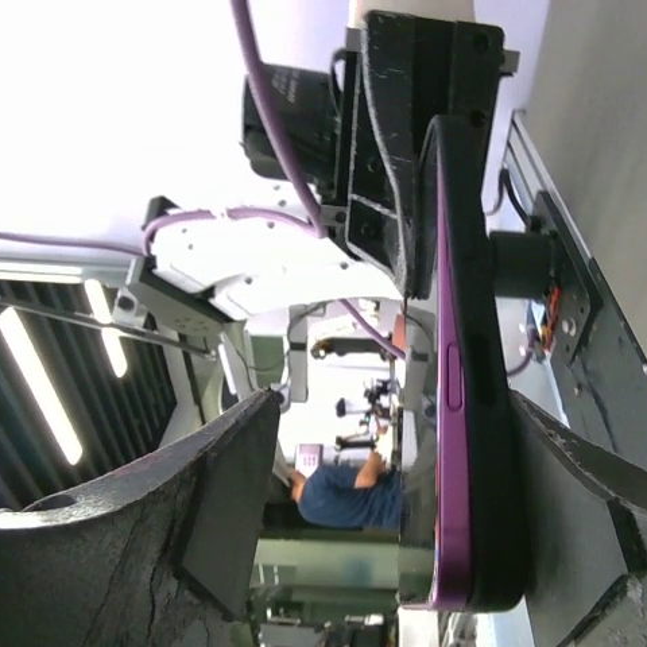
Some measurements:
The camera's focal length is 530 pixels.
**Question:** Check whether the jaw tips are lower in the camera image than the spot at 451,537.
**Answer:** No.

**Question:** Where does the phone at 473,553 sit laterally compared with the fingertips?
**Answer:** 0.019m to the right.

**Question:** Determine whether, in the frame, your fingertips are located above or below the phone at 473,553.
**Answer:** Above.

